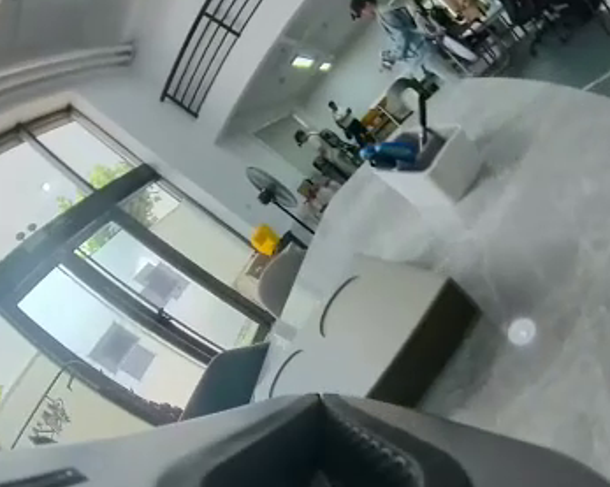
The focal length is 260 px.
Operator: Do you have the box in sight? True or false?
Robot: true
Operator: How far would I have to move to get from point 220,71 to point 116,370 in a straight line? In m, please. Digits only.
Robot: 4.0
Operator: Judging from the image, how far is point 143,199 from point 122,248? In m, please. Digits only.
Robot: 0.9
